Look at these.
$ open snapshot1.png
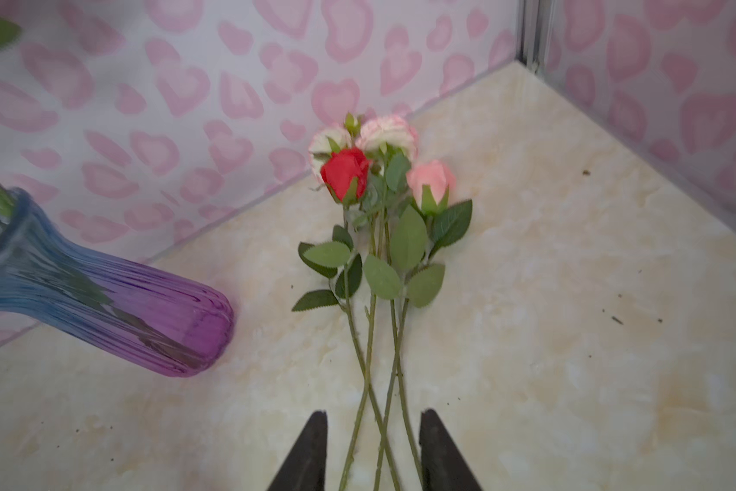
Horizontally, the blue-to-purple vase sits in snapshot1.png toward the left.
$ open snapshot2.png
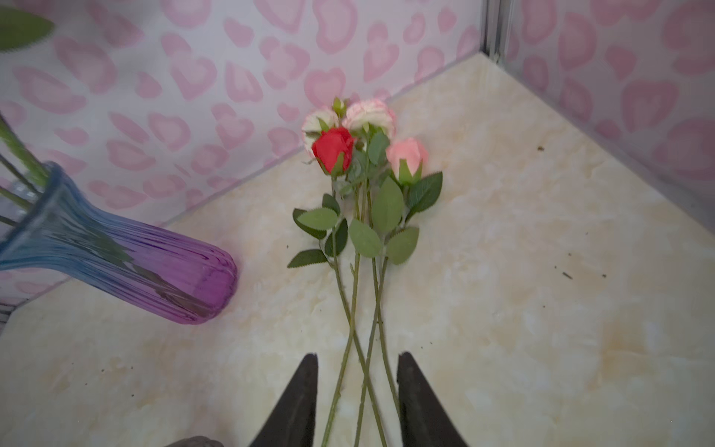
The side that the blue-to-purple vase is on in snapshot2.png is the left.
